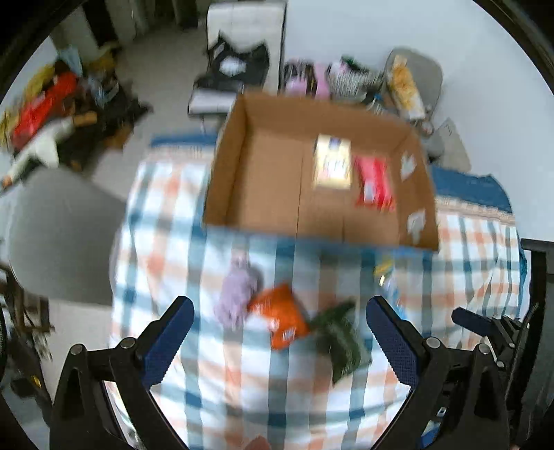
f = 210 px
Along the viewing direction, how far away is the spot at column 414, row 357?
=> 5.8 centimetres
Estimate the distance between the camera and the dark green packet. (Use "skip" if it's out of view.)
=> 27.7 centimetres
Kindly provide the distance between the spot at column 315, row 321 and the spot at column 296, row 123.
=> 34.6 centimetres
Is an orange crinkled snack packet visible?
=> Yes
